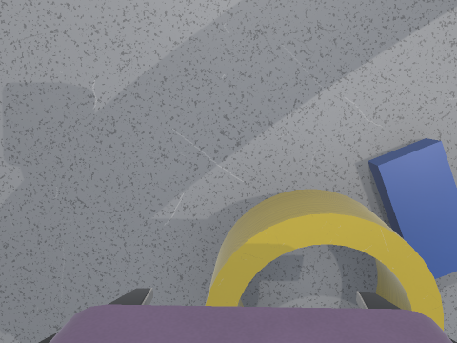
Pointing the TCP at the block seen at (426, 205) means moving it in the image up.
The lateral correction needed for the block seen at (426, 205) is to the right.
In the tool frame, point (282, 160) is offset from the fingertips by 14 mm to the right, 47 mm up and 52 mm forward.
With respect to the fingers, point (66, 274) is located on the left.
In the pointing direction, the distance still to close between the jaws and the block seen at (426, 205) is 35 mm.
